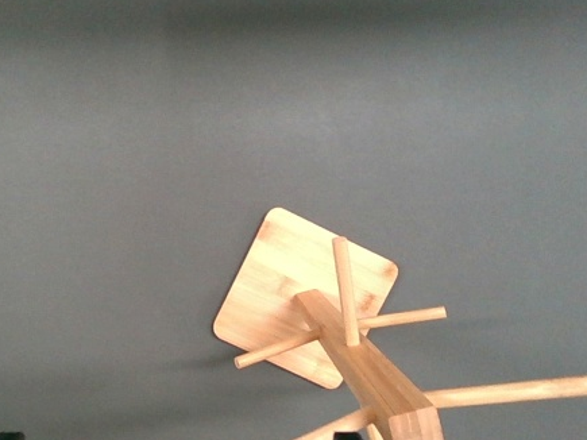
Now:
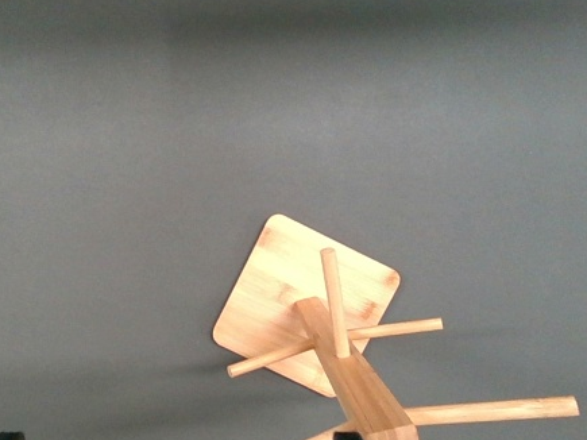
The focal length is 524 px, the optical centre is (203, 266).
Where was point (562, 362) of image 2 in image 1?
[554, 350]
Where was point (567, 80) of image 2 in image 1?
[558, 74]
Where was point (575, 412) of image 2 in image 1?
out of view
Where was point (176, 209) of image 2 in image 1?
[175, 204]
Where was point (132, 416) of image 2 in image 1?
[133, 412]
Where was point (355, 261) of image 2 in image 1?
[354, 253]
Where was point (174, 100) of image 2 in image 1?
[173, 94]
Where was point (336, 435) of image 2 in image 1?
on the gripper
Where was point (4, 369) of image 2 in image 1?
[2, 366]
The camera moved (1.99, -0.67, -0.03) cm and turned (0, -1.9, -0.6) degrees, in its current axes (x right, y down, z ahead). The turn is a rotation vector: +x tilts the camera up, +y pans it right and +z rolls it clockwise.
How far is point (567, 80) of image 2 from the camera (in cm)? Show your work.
In image 1: (558, 74)
Lens distortion: small
Without the rotation = (558, 74) rotated by (0, 1.9, 0.6) degrees = (586, 73)
Disparity in x = 586 − 567 = 19 px
Pixels from centre = 586 − 203 = 383 px
Depth = (focal length × move right − pixels from centre × move ahead) / disparity = (524 × 1.99 − 383 × (-0.03)) / 19 = (1042.76 − (-11.49)) / 19 = 1054.25 / 19 = 55.5 cm
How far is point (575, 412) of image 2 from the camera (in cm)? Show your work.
In image 1: out of view, so can't triangulate
Depth ≈ 25.0 cm
